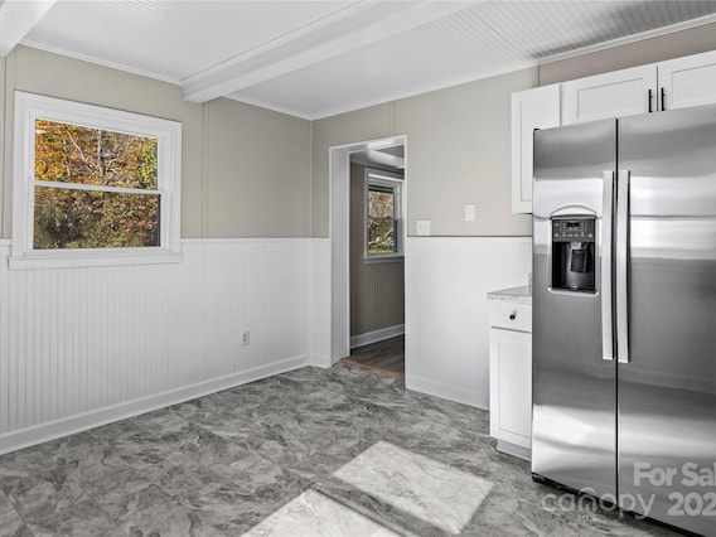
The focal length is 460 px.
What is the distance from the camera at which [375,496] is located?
227 centimetres

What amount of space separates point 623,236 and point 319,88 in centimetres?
269

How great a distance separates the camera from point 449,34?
2.82m

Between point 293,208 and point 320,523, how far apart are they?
304 cm

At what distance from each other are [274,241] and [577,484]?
3098 millimetres

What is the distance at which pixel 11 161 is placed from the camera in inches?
110

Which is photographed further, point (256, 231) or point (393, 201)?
point (393, 201)

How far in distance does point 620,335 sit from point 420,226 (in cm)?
206

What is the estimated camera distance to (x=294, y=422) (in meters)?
3.19

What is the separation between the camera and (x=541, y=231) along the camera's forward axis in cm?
228

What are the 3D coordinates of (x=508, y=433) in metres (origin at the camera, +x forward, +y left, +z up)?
(2.65, -0.87, -0.95)

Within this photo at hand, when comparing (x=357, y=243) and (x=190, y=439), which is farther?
(x=357, y=243)

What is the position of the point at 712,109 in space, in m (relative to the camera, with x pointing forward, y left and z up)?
(1.82, -1.42, 0.64)

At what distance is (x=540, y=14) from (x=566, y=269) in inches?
57.4

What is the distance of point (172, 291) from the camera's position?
11.7ft

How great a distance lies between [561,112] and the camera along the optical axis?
276cm

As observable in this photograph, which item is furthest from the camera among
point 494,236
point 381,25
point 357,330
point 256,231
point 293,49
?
point 357,330

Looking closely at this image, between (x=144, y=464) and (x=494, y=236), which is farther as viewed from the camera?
(x=494, y=236)

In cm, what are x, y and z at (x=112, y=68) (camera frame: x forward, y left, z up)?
(322, 172, 140)

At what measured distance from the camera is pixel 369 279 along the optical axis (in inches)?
223

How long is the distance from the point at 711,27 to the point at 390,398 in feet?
10.4

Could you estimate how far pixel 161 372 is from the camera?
3.51 metres

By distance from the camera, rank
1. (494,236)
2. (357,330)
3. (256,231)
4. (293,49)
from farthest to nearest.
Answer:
(357,330), (256,231), (494,236), (293,49)
